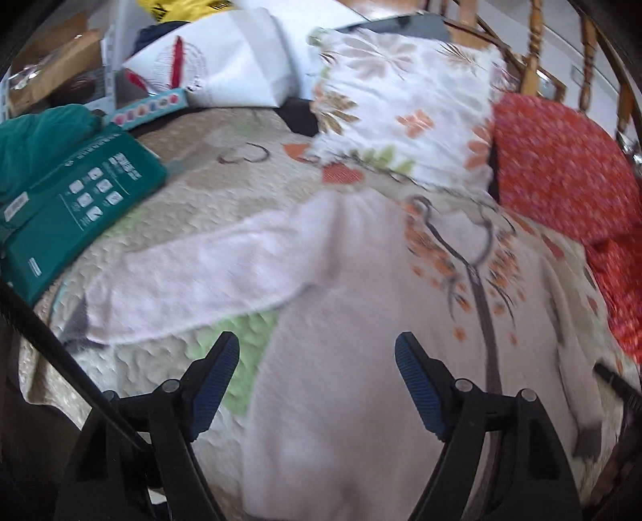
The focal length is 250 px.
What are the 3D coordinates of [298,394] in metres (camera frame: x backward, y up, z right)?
(-0.173, -0.097, -0.015)

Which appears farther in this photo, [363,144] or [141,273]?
[363,144]

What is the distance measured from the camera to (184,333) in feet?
0.64

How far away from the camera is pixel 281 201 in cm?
35.4

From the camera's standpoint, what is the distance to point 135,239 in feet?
0.83

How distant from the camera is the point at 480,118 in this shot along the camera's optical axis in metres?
0.36

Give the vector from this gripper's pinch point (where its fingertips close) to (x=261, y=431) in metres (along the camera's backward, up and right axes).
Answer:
(-0.018, -0.084, -0.041)

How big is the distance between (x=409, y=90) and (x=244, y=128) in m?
0.41

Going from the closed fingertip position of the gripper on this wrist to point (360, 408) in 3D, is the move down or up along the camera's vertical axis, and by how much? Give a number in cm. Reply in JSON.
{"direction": "down", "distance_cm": 7.6}

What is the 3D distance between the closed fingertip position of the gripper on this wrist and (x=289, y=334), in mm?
84

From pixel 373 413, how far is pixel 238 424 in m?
0.10

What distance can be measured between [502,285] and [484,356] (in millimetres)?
137

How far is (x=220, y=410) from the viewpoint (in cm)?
15.6

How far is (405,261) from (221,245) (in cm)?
22.9

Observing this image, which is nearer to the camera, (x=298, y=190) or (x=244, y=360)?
(x=244, y=360)

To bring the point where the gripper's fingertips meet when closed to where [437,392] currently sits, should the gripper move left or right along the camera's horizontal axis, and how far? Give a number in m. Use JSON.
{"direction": "right", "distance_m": 0.040}

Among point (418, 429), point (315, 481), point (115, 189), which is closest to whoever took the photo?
point (315, 481)

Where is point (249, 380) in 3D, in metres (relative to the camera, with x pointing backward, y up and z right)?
(-0.177, -0.089, -0.054)

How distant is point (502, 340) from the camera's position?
0.22 meters

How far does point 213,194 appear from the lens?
34.1 centimetres

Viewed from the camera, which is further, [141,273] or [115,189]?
[115,189]

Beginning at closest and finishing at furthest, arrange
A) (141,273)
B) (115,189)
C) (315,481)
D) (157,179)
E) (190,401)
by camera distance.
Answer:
1. (190,401)
2. (315,481)
3. (141,273)
4. (115,189)
5. (157,179)

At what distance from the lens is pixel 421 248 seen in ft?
1.07

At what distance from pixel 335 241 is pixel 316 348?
156mm

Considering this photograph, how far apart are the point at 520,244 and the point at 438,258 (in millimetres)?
250

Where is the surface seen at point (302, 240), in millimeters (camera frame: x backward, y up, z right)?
(-309, 36, -19)

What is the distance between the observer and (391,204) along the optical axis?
40.0cm
